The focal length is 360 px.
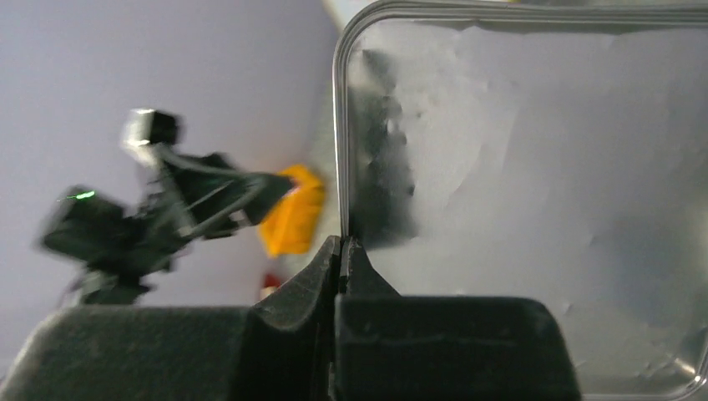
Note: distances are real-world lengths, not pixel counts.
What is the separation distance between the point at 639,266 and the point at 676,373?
65 millimetres

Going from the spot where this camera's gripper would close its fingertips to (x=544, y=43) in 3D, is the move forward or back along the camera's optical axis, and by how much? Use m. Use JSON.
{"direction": "back", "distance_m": 0.026}

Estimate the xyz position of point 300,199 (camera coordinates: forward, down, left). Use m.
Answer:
(0.753, 0.001, 0.125)

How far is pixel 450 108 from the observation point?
131 millimetres

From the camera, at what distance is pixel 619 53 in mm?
127

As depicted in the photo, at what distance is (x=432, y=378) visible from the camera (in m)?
0.030

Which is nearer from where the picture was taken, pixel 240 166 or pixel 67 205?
pixel 67 205

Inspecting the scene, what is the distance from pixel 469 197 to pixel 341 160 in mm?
55

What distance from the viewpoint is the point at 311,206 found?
2.533 ft

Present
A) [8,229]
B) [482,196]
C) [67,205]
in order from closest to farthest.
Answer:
[482,196], [67,205], [8,229]

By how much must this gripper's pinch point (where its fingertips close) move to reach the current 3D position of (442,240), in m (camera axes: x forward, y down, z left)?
(0.005, -0.001, -0.041)

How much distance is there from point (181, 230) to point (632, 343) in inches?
13.88

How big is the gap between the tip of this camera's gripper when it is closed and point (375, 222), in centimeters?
1.5

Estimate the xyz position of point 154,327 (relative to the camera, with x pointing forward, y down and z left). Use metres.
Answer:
(0.032, 0.012, 0.019)

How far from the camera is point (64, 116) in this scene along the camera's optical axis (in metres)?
0.628

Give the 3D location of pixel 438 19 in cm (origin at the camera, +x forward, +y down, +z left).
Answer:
(11.8, -5.8, -2.5)

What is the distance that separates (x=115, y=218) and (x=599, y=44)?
0.416 m

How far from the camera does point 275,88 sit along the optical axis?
78.6 centimetres

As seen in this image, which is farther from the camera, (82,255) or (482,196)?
(82,255)

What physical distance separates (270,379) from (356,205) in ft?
0.335

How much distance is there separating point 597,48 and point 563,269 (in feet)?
0.305

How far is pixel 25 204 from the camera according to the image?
0.639 meters

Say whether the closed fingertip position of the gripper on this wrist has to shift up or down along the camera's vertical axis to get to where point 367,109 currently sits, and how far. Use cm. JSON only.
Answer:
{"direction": "up", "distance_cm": 5.0}

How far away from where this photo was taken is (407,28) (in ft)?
0.389

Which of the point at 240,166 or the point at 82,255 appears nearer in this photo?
the point at 82,255

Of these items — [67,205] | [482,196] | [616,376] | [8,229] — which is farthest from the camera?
[8,229]

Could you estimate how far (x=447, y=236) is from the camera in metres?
0.153
